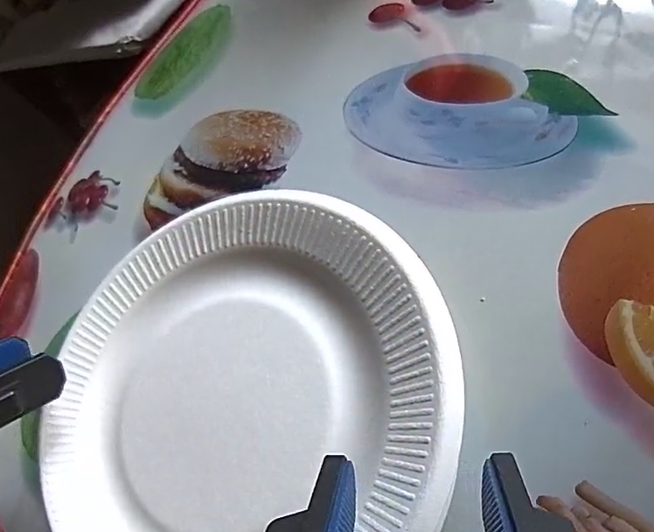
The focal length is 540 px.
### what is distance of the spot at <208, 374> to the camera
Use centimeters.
20.2 cm

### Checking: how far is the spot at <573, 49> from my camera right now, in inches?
8.3 in

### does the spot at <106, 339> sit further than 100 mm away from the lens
Yes

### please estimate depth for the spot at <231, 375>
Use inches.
7.8 in

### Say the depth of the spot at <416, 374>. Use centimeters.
15.8 cm

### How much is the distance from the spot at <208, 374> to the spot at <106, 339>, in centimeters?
5.5 cm

